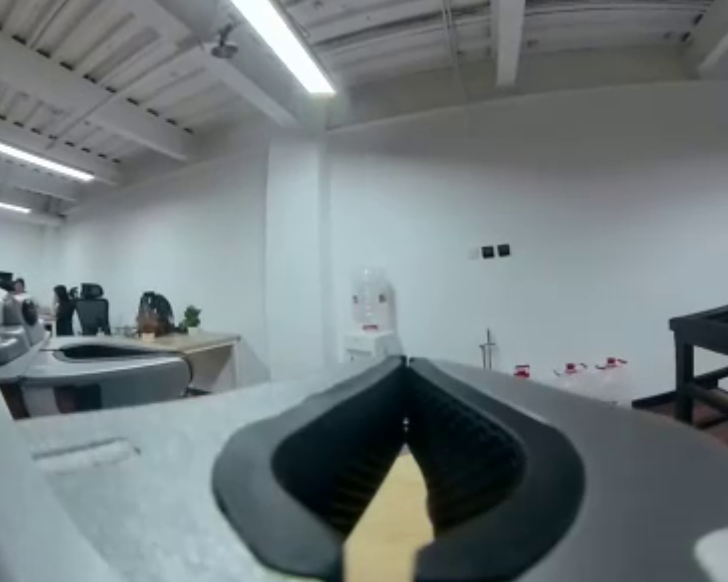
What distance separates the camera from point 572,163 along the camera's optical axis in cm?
173.2

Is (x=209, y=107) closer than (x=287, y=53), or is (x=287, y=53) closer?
(x=287, y=53)

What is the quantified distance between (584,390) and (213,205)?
3.408m

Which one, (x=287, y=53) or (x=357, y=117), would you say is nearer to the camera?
(x=287, y=53)

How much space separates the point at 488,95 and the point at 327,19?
1.335m

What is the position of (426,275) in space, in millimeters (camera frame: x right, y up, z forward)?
(453, 102, 2186)

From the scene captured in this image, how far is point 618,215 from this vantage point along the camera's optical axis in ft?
5.413

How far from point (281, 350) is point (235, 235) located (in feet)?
3.641

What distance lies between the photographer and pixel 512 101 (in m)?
1.828

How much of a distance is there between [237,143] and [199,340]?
1.833 meters

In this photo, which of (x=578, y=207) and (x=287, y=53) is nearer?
(x=287, y=53)

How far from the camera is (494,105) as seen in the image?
1881 millimetres

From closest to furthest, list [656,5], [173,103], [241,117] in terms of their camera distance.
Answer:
[656,5] < [173,103] < [241,117]

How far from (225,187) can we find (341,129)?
50.04 inches

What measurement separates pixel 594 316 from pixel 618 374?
0.429 meters

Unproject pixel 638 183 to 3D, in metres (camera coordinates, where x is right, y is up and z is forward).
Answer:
(2.000, 0.672, 1.557)

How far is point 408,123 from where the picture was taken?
6.987 ft

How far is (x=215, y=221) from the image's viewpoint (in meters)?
2.739

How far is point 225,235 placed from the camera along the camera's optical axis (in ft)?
8.847

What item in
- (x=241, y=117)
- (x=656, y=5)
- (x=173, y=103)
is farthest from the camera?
(x=241, y=117)

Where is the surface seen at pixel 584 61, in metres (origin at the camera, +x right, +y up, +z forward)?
(1.767, 1.762, 1.541)

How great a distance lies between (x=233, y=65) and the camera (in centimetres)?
147.8

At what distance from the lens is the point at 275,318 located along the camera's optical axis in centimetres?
238.7
